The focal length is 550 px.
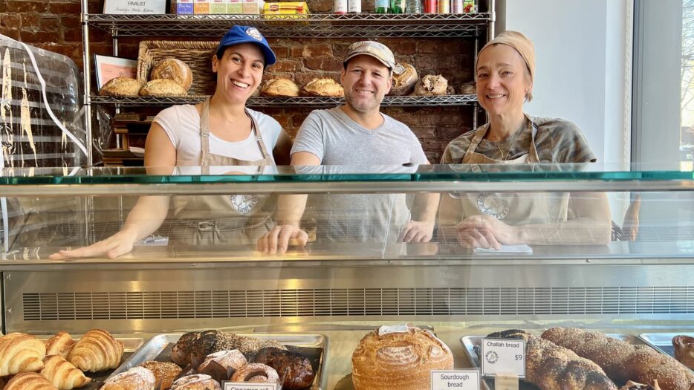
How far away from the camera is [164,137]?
2279 mm

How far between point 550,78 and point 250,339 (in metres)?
2.97

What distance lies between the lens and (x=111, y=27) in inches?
154

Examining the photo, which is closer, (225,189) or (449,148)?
(225,189)

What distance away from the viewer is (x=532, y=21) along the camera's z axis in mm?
3566

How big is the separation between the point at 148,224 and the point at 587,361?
106 centimetres

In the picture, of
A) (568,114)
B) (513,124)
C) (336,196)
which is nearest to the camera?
(336,196)

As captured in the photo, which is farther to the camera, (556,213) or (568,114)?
(568,114)

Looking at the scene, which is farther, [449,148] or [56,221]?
[449,148]

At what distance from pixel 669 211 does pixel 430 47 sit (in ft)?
9.71

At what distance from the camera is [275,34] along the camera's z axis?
3.97 meters

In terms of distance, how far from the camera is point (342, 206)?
1.35 m

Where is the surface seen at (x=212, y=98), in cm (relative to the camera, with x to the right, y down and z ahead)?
(-58, -42, 239)

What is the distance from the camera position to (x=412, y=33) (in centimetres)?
396

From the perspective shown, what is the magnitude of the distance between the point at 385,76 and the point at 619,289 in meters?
1.32

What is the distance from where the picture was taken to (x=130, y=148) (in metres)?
3.88

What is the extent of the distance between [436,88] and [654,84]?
4.66 ft

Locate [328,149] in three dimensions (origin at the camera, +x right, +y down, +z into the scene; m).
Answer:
(-0.08, -0.20, 2.36)

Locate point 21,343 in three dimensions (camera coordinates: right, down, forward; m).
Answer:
(-0.74, 0.34, 1.26)

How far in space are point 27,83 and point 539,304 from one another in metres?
3.21

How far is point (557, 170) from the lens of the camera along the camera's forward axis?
1120 mm

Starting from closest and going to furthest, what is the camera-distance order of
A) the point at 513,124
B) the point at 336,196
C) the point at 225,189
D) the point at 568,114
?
the point at 225,189 → the point at 336,196 → the point at 513,124 → the point at 568,114

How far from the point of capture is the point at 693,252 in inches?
53.7
